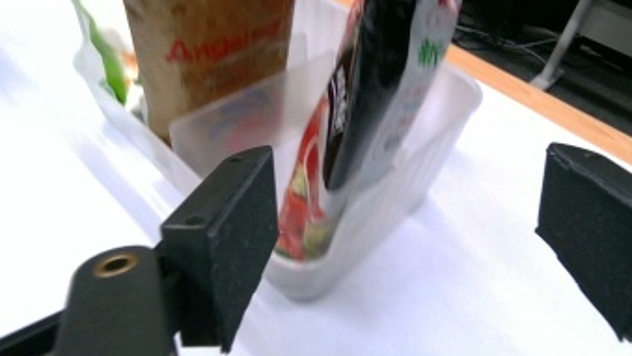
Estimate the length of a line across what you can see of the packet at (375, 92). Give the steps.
Actual size ≈ 3.0 cm
Edges: (331, 77), (417, 108)
Size in pixels = √((417 − 331)² + (108 − 77)²) = 91 px
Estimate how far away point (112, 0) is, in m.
0.248
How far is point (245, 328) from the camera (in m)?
0.205
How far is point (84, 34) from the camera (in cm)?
26.0
